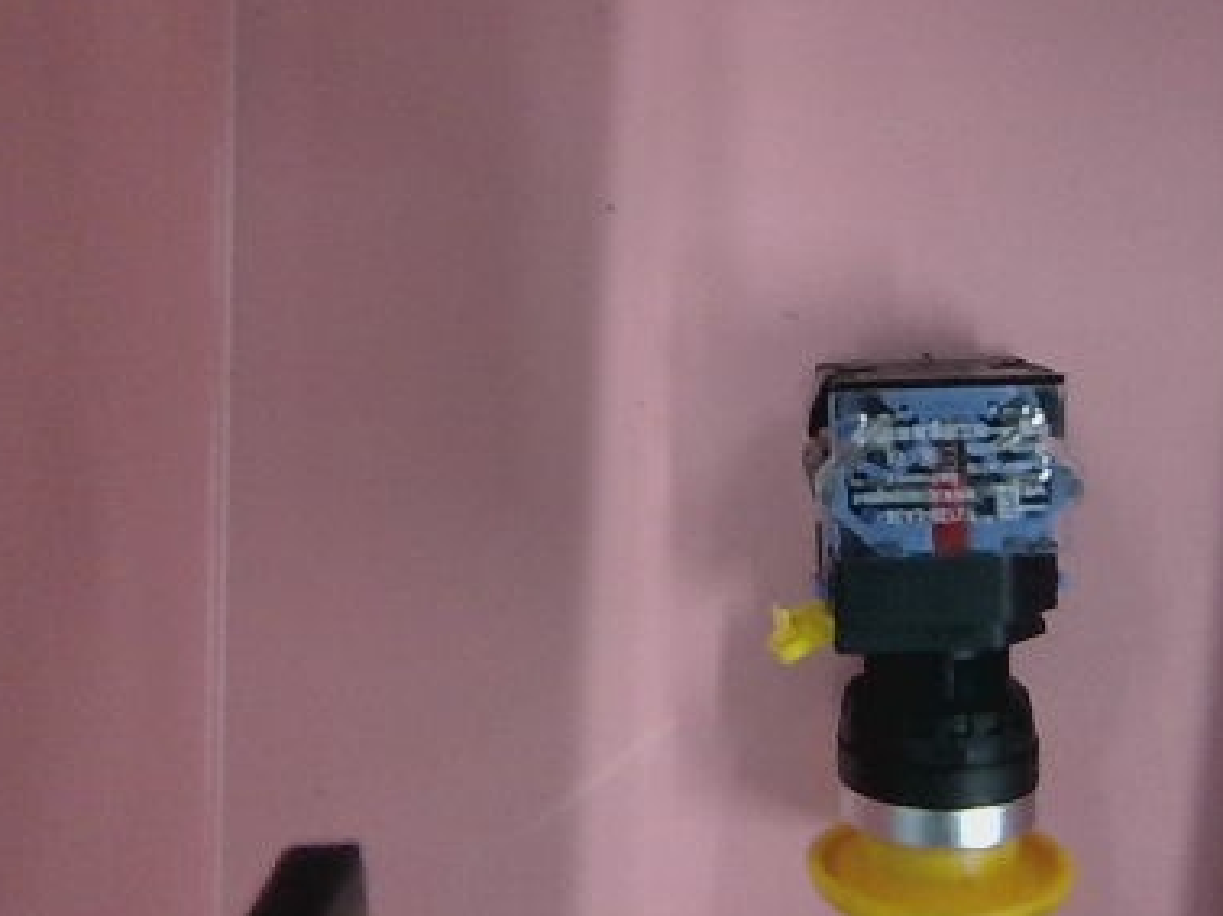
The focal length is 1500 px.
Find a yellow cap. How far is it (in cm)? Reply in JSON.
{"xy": [930, 891], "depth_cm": 21.0}
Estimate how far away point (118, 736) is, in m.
0.208
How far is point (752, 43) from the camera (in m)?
0.227
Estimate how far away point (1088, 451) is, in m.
0.235
